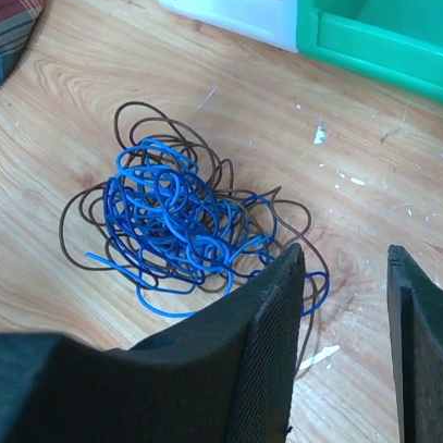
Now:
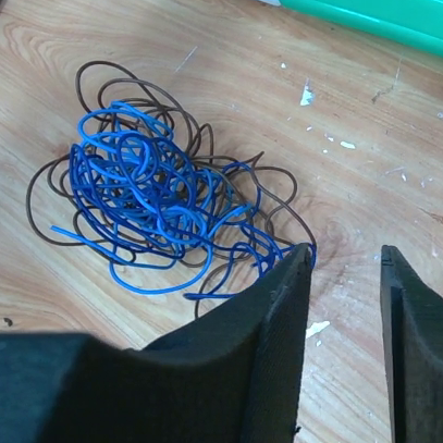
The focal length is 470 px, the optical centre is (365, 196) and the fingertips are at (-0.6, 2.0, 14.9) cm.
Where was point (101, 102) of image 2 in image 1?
[132, 138]
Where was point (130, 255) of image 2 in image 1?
[153, 280]
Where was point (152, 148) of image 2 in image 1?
[181, 181]
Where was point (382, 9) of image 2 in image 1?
[392, 60]
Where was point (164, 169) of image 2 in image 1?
[189, 200]
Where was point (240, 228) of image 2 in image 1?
[257, 256]
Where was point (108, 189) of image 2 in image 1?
[136, 219]
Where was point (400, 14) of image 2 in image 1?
[408, 65]
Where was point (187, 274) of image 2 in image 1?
[205, 300]
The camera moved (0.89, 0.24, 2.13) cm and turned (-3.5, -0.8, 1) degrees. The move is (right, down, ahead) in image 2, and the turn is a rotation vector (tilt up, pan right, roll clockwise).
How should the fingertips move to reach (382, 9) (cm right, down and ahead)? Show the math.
In image 1: (392, 60)
Lens distortion: small
With the camera's turn undone = (392, 60) rotated by (3.5, 0.8, -1) degrees = (397, 28)
Parallax in y = 28 - 9 = 19 px
Pixels from centre = 28 - 196 = -168 px
Depth = (focal length · move down - pixels from centre · move ahead) / parallax = (470 · 0.24 - (-168) · 2.13) / 19 = (112.8 - (-357.84)) / 19 = 470.64 / 19 = 24.8 cm
Right of the camera = (x - centre x) · depth / focal length = (382 - 365) · 24.8 / 470 = 0.9 cm
Down from the camera = (y - centre y) · depth / focal length = (9 - 196) · 24.8 / 470 = -9.9 cm
From the fingertips = (right, down, depth) - fingertips = (0.9, -9.9, 24.8) - (-0.6, 2.0, 14.9) = (1.5, -11.9, 9.9) cm
If I closed now, would that point be between the fingertips? no
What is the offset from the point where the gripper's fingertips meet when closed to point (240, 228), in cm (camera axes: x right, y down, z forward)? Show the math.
In image 1: (257, 256)
Lens distortion: small
With the camera's turn undone = (257, 256) rotated by (3.5, 0.8, -1) degrees = (265, 229)
Parallax in x = 265 - 240 = 25 px
Pixels from centre = 265 - 365 = -100 px
Depth = (focal length · move right - pixels from centre · move ahead) / parallax = (470 · 0.89 - (-100) · 2.13) / 25 = (418.3 - (-213)) / 25 = 631.3 / 25 = 25.3 cm
Right of the camera = (x - centre x) · depth / focal length = (240 - 365) · 25.3 / 470 = -6.7 cm
Down from the camera = (y - centre y) · depth / focal length = (228 - 196) · 25.3 / 470 = 1.7 cm
From the fingertips = (right, down, depth) - fingertips = (-6.7, 1.7, 25.3) - (-0.6, 2.0, 14.9) = (-6.1, -0.3, 10.4) cm
If I closed now, would that point be between the fingertips? no
